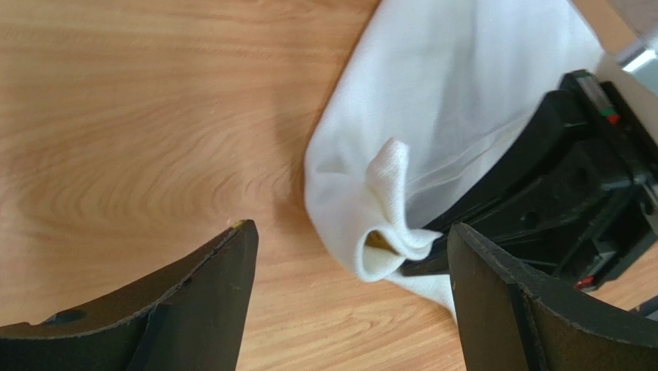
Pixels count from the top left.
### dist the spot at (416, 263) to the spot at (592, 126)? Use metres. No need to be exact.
I get 0.11 m.

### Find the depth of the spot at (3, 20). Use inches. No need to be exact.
Around 6 in.

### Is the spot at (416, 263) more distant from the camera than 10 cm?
Yes

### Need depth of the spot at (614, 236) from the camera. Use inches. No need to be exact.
About 8 in from the camera.

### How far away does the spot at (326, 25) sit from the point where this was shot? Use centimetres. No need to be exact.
The depth is 23 cm.

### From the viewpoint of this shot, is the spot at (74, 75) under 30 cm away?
Yes

